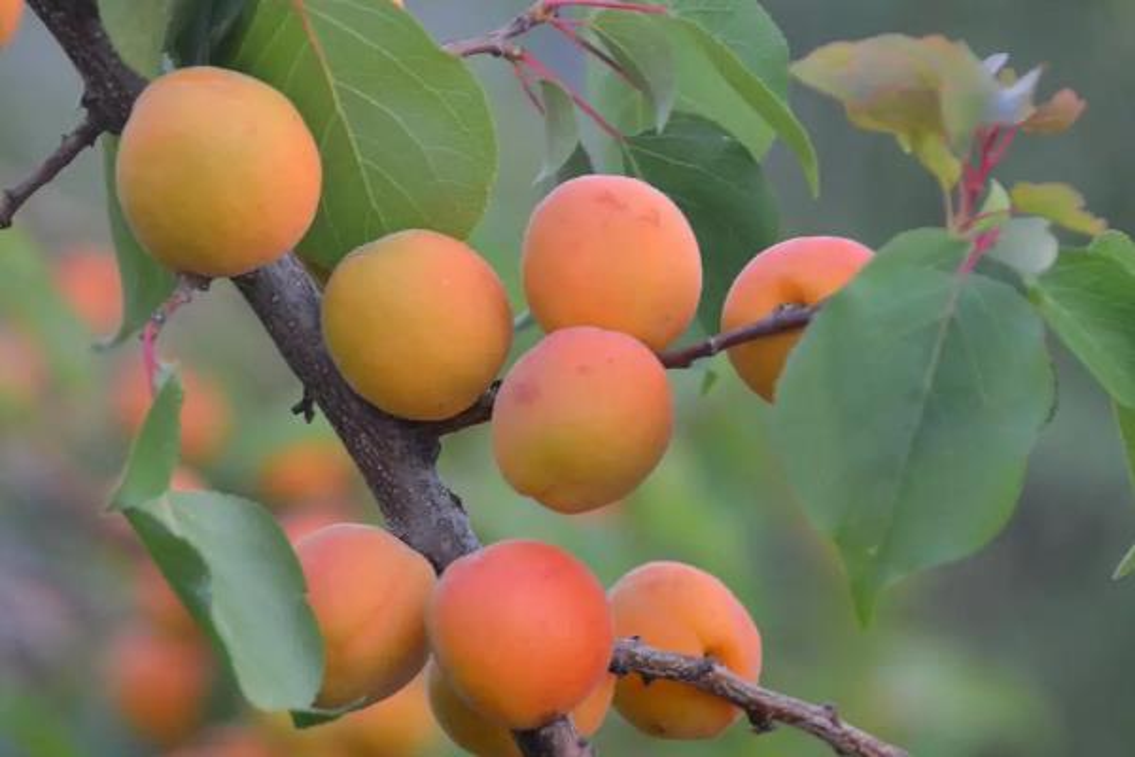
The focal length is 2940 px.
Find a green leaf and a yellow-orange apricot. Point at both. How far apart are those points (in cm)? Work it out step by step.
Green leaf: at (914, 415), depth ≈ 56.6 cm
Yellow-orange apricot: at (216, 173), depth ≈ 58.5 cm
Offset in the image plane ≈ 14.5 cm
Depth offset = 58.5 - 56.6 = 1.9 cm
Total distance = sqrt(offset in the image plane^2 + depth offset^2) = sqrt(14.5^2 + 1.9^2) = 14.6 cm
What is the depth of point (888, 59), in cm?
58.7
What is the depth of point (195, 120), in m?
0.582
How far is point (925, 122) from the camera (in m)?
0.594
